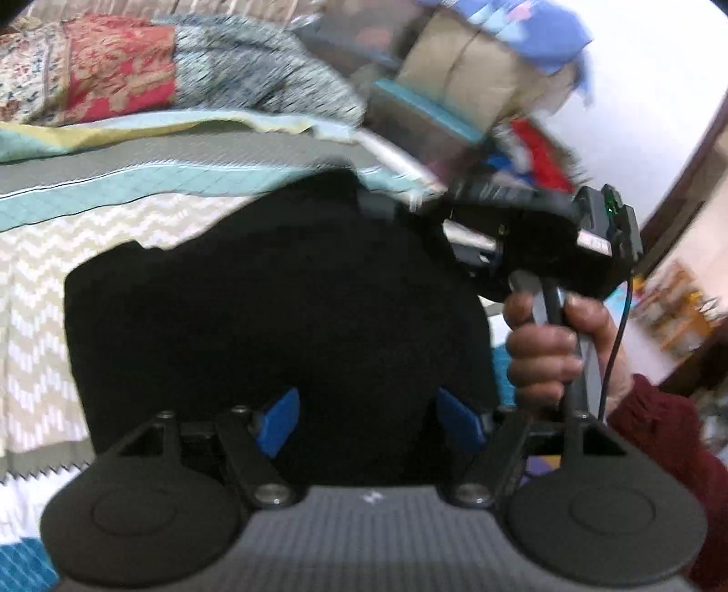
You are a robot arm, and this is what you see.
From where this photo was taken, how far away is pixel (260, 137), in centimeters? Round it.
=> Approx. 56 cm.
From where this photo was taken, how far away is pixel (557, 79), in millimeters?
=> Approx. 652 mm.
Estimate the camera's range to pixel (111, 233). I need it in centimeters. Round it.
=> Approx. 28 cm.
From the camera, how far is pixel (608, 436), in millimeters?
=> Approx. 72 mm.
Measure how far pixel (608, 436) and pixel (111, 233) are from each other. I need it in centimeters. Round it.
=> Approx. 42 cm.
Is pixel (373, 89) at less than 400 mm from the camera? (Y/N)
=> N.
